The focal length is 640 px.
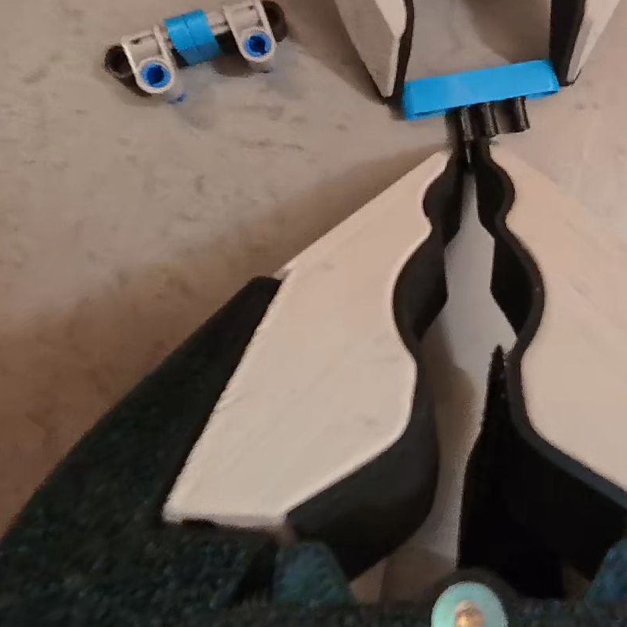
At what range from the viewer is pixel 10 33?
15.3cm

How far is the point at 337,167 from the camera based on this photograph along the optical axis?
151mm

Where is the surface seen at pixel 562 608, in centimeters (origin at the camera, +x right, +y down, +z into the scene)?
(2.1, 2.4, 5.3)

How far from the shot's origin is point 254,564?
67 millimetres

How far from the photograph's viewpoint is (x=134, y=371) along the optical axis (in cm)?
15.8

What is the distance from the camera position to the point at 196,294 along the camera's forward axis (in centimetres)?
15.6

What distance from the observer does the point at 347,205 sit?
0.152 meters

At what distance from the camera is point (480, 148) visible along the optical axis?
0.126 metres

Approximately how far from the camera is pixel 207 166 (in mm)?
153

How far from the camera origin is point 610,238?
9.3 centimetres
